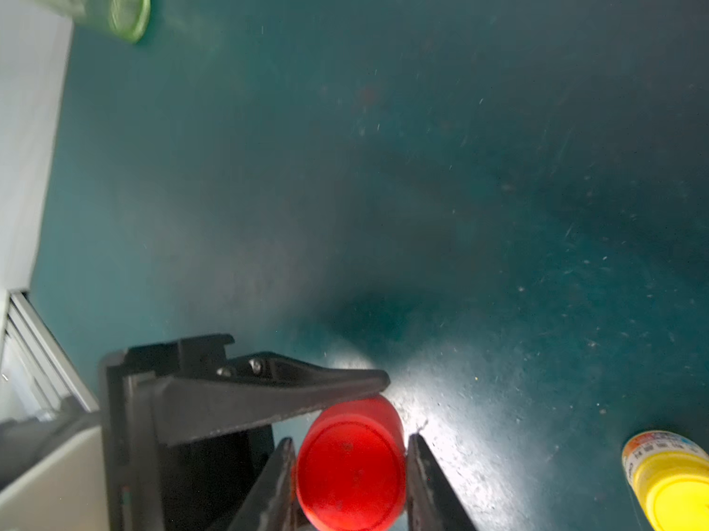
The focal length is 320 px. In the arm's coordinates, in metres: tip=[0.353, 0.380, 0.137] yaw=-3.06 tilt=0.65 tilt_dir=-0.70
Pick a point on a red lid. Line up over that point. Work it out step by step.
Red lid: pixel (352, 447)
Where the gripper would land: (345, 456)
Gap right in the picture ≈ 0.003 m
Gap up in the picture ≈ 0.003 m
Picture right, in the arm's axes = (cos(yaw), sin(yaw)) = (cos(-3.06), sin(-3.06)) = (-0.997, -0.082)
Picture up, in the arm's axes = (-sin(yaw), cos(yaw)) = (0.082, -0.997)
Move = gap right × picture right + gap up × picture up = 0.003 × (-0.997, -0.082) + 0.003 × (0.082, -0.997) = (-0.003, -0.003) m
Goal = tip + move = (0.353, 0.380) + (-0.003, -0.003) = (0.350, 0.377) m
Distance to move = √((-0.003)² + (-0.003)²) = 0.004 m
Lined up before the move (within 0.02 m)? 0.004 < 0.02, so yes
